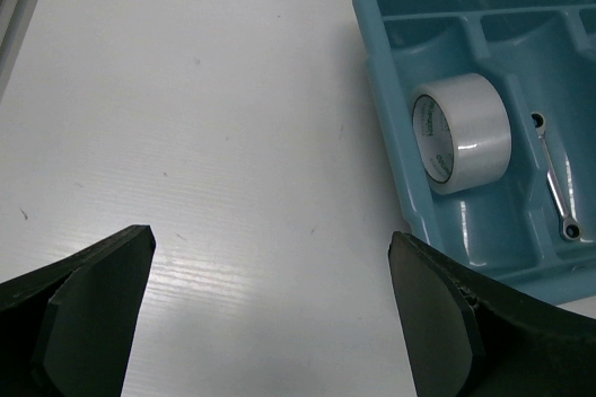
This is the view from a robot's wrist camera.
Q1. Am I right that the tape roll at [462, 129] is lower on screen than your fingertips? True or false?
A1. False.

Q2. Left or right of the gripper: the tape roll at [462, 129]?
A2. That's right.

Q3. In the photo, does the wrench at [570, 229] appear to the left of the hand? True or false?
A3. false

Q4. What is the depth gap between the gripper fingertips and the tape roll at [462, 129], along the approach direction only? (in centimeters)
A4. About 17.5 cm along the axis.

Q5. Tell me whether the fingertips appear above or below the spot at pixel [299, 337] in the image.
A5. The fingertips appear above the spot at pixel [299, 337] in the image.

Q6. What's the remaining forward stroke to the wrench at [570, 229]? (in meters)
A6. 0.169 m.

